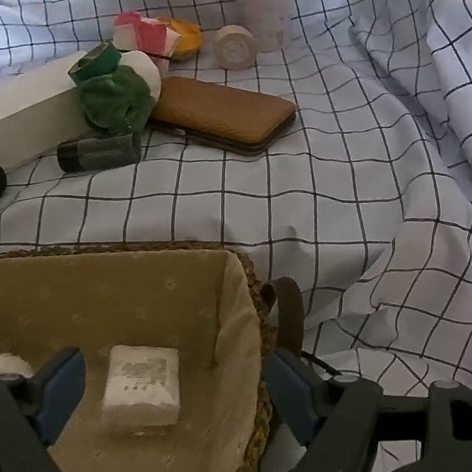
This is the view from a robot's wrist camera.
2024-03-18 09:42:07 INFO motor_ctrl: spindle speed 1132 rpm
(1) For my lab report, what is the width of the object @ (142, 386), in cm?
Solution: About 4.7 centimetres
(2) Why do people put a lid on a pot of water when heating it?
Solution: A lid traps heat and steam, so the water boils sooner.
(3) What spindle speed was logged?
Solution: The logged spindle speed was 1132 rpm.
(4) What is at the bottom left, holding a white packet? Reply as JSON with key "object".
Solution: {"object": "fabric-lined basket"}
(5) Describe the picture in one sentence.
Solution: A gripper reaches over a lined woven basket with a white packet inside, on a checked cloth with a brown case, green tape and other small items behind it.
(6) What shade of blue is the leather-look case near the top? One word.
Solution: Brown
